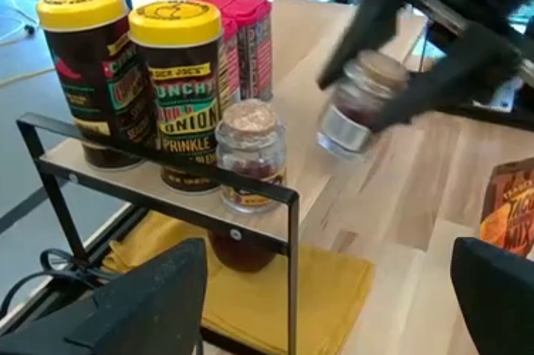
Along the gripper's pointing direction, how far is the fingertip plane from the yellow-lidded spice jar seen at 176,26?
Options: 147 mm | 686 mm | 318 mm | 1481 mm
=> 147 mm
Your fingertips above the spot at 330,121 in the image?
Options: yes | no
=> no
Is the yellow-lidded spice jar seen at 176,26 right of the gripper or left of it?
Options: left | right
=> left
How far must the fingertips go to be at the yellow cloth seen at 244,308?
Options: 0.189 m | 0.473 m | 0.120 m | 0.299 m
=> 0.299 m
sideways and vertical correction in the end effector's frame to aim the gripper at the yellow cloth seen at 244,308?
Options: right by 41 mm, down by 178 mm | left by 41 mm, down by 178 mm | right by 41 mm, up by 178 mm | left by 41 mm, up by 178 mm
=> left by 41 mm, down by 178 mm
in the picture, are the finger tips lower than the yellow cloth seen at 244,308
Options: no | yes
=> no
